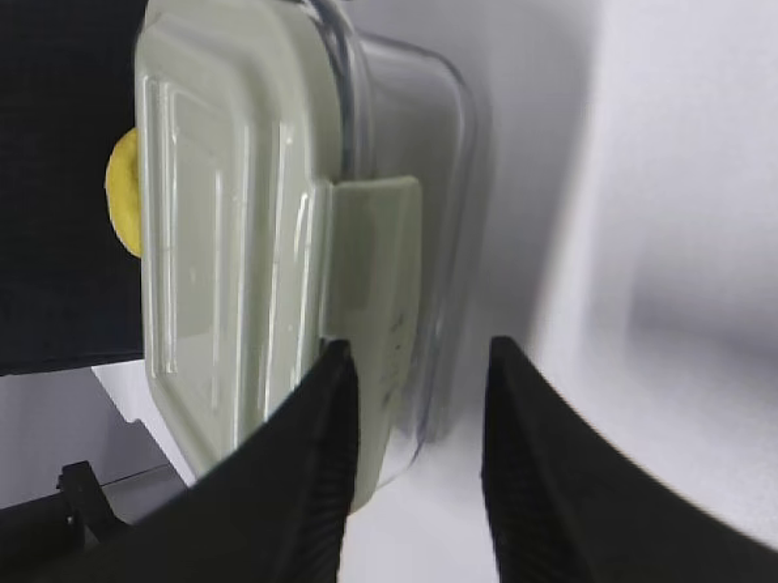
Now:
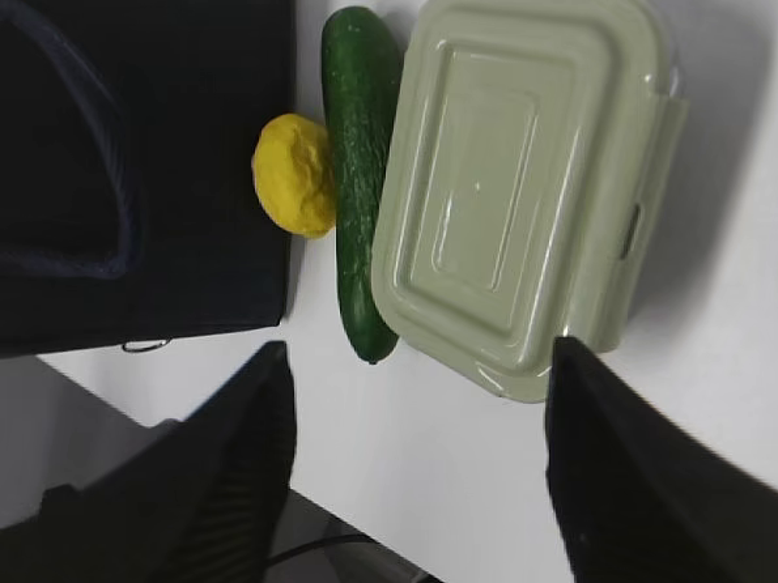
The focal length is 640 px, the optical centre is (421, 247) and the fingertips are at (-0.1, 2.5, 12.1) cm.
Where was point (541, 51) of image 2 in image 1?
[209, 96]
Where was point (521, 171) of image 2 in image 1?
[218, 258]
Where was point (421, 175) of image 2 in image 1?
[155, 242]
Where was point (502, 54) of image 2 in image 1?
[188, 93]
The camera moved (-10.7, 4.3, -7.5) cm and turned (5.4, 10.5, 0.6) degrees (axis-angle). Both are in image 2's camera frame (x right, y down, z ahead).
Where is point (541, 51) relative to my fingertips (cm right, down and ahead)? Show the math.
In image 1: (209, 96)
Lens distortion: small
Without the rotation = (209, 96) rotated by (-5.4, -10.5, -0.6) degrees = (73, 152)
Parallax in x = 73 - 541 = -468 px
Pixels from centre = 73 - 421 = -348 px
Depth = (focal length * move right - pixels from centre * move ahead) / parallax = (640 * (-10.7) - (-348) * (-7.5)) / (-468) = (-6848 - 2610) / (-468) = -9458 / (-468) = 20.2 cm
Right of the camera = (x - centre x) * depth / focal length = (541 - 421) * 20.2 / 640 = 3.8 cm
Down from the camera = (y - centre y) * depth / focal length = (51 - 247) * 20.2 / 640 = -6.2 cm
Offset = (right, down, depth) - fingertips = (3.8, -6.2, 20.2) - (-0.1, 2.5, 12.1) = (3.9, -8.7, 8.1) cm
Between the fingers? no
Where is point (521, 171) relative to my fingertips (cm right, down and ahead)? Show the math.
In image 1: (218, 258)
Lens distortion: small
Without the rotation = (218, 258) rotated by (-5.4, -10.5, -0.6) degrees = (78, 325)
Parallax in x = 78 - 521 = -443 px
Pixels from centre = 78 - 421 = -343 px
Depth = (focal length * move right - pixels from centre * move ahead) / parallax = (640 * (-10.7) - (-343) * (-7.5)) / (-443) = (-6848 - 2572.5) / (-443) = -9420.5 / (-443) = 21.3 cm
Right of the camera = (x - centre x) * depth / focal length = (521 - 421) * 21.3 / 640 = 3.3 cm
Down from the camera = (y - centre y) * depth / focal length = (171 - 247) * 21.3 / 640 = -2.5 cm
Offset = (right, down, depth) - fingertips = (3.3, -2.5, 21.3) - (-0.1, 2.5, 12.1) = (3.4, -5.0, 9.2) cm
Between the fingers? no
